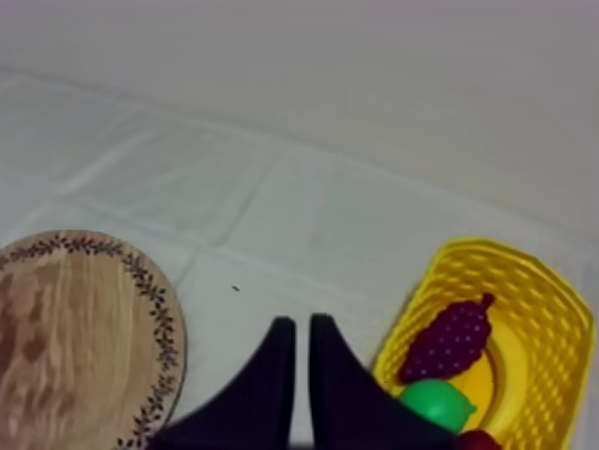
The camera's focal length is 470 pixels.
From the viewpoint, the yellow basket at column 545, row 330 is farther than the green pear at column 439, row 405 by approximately 2.8 inches.
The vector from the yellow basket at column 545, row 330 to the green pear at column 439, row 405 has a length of 6.3 inches.
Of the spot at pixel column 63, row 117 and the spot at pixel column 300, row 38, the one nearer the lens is the spot at pixel column 300, row 38.
